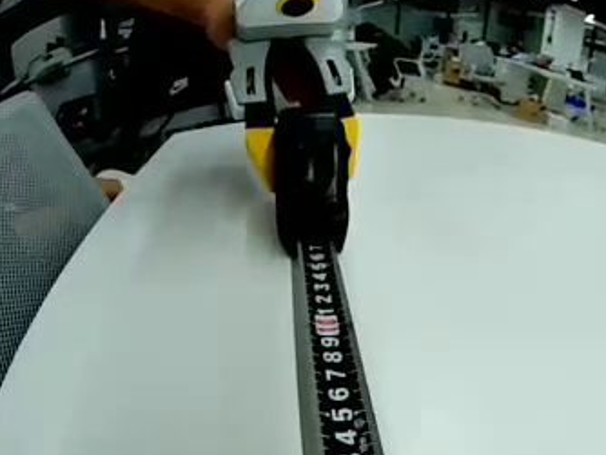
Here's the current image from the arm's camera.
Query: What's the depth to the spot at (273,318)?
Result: Around 19.5 cm.
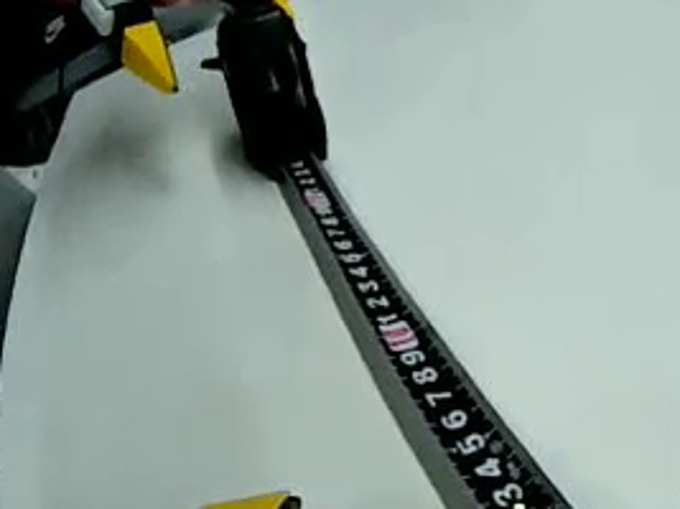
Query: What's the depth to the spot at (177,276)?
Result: Around 26.0 cm.
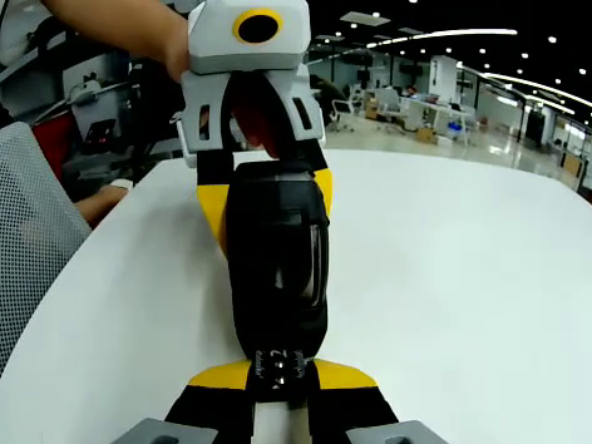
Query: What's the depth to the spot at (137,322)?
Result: Around 14.4 cm.
